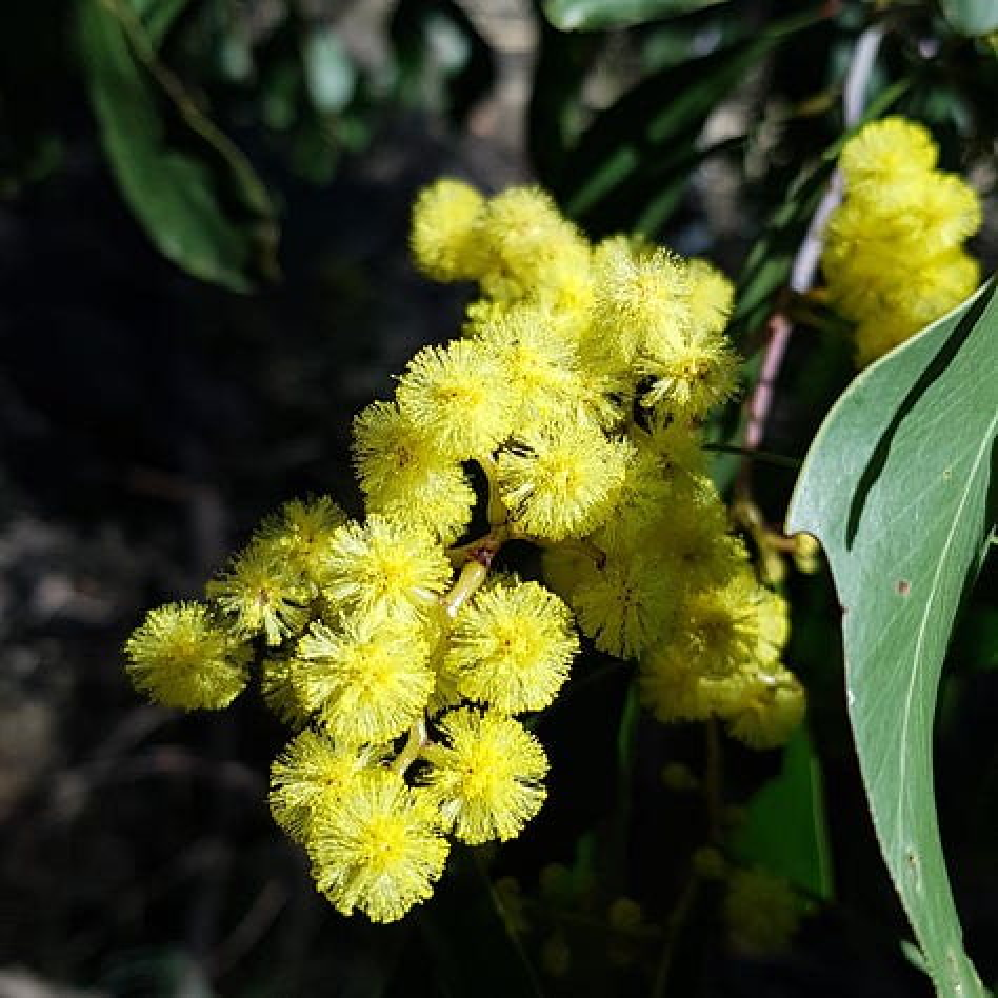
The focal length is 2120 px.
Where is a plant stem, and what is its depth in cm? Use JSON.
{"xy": [807, 257], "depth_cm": 19.2}
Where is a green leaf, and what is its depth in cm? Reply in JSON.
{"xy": [790, 824], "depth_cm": 20.1}
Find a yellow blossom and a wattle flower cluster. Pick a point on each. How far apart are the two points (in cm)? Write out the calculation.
Yellow blossom: pixel (512, 647), depth ≈ 14.2 cm
Wattle flower cluster: pixel (430, 584), depth ≈ 14.4 cm
Offset in the image plane ≈ 0.7 cm
Depth offset = 14.4 - 14.2 = 0.2 cm
Total distance = sqrt(offset in the image plane^2 + depth offset^2) = sqrt(0.7^2 + 0.2^2) = 0.7 cm
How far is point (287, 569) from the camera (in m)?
0.151
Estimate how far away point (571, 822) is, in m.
0.184
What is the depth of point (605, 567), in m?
0.150
